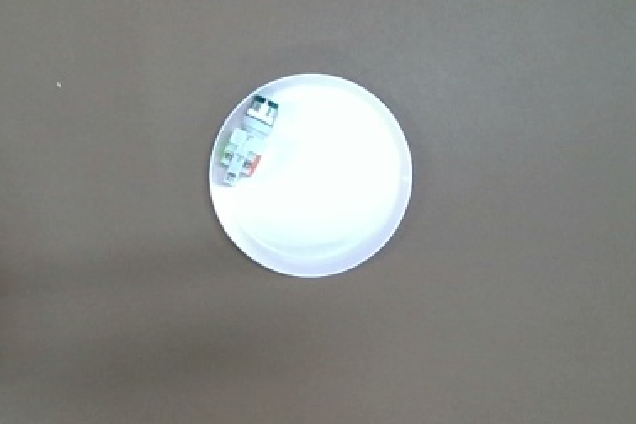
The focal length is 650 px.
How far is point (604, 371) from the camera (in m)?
0.62
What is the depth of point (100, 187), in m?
0.62
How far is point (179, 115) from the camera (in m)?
0.61
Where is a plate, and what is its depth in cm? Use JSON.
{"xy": [322, 202], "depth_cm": 60.9}
